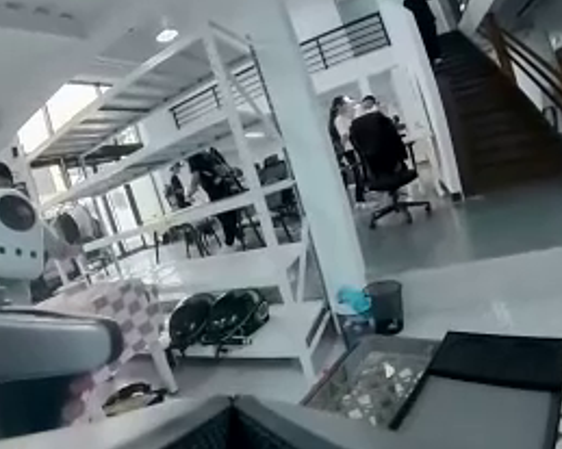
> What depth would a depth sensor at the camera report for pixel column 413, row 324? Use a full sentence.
The range from the camera to pixel column 413, row 324 is 1.9m.
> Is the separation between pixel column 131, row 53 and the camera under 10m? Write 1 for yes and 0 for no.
1
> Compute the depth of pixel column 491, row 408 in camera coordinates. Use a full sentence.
Looking through the camera, pixel column 491, row 408 is about 0.4m away.
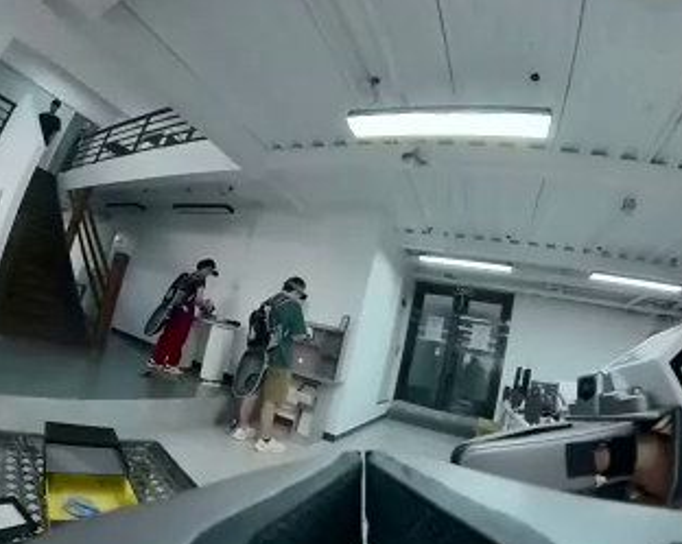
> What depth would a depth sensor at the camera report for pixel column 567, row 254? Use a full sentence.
The range from the camera to pixel column 567, row 254 is 3.7m.
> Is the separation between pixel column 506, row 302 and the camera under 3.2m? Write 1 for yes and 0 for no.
0
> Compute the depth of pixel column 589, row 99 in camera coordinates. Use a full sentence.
Looking through the camera, pixel column 589, row 99 is about 1.6m away.
